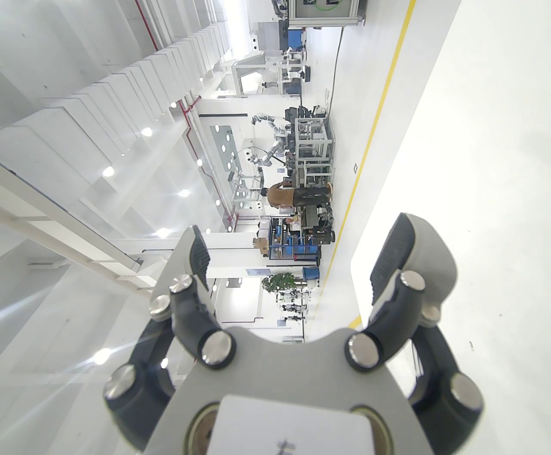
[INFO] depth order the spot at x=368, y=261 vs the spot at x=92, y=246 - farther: The spot at x=92, y=246
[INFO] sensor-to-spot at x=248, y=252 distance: 596 centimetres
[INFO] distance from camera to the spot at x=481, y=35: 26 centimetres
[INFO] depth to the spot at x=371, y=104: 218 centimetres
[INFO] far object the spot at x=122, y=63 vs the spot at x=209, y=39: The spot at x=209, y=39
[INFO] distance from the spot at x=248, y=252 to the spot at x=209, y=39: 608 centimetres
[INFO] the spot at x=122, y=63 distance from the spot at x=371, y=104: 504 centimetres
